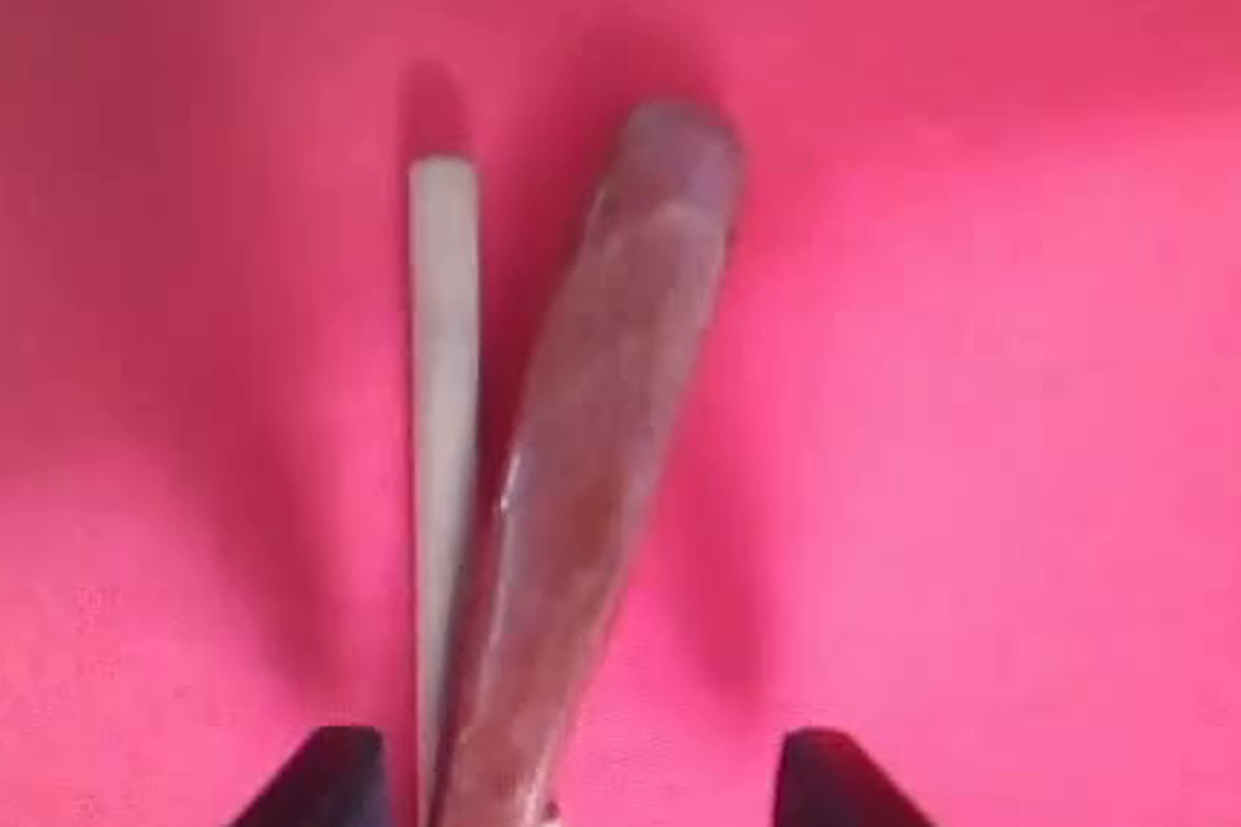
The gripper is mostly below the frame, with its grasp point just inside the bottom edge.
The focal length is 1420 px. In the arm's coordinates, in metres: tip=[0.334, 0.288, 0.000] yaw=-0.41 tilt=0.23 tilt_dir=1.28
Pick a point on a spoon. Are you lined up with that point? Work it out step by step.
Spoon: pixel (539, 641)
Going straight down, the gripper lands at: (571, 780)
Offset right in the picture ≈ -0.002 m
Offset up in the picture ≈ 0.013 m
Picture right, in the arm's axes = (cos(yaw), sin(yaw)) = (cos(-0.41), sin(-0.41)) = (0.917, -0.399)
Picture up, in the arm's axes = (-sin(yaw), cos(yaw)) = (0.399, 0.917)
Move = offset right × picture right + offset up × picture up = -0.002 × (0.917, -0.399) + 0.013 × (0.399, 0.917) = (0.003, 0.013) m
Goal = tip + move = (0.334, 0.288) + (0.003, 0.013) = (0.337, 0.301) m
Distance to move = √(0.003² + 0.013²) = 0.013 m
Lined up (within 0.02 m)? 0.013 < 0.02, so yes
